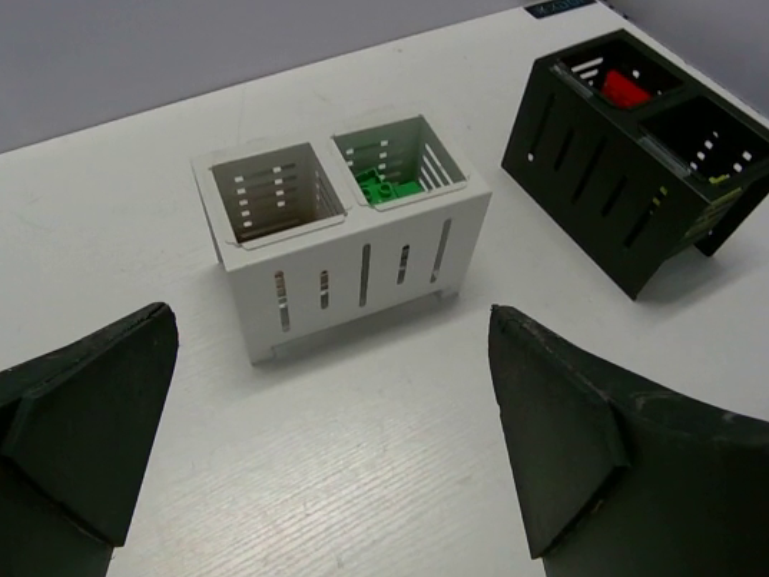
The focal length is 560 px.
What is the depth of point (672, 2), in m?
0.758
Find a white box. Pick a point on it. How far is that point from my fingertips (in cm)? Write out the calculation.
Where the fingertips would meet: pixel (329, 317), depth ≈ 14.9 cm
White box: pixel (314, 257), depth ≈ 36.6 cm
Ahead = object depth − fingertip depth = 36.6 − 14.9 = 21.7 cm
Right of the fingertips ≈ -1.8 cm
Down from the fingertips ≈ -1.5 cm
Straight-line distance = √(ahead² + right² + down²) = √(21.7² + (-1.8)² + (-1.5)²) = 21.8 cm
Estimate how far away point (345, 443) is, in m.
0.412
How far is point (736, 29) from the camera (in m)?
0.695
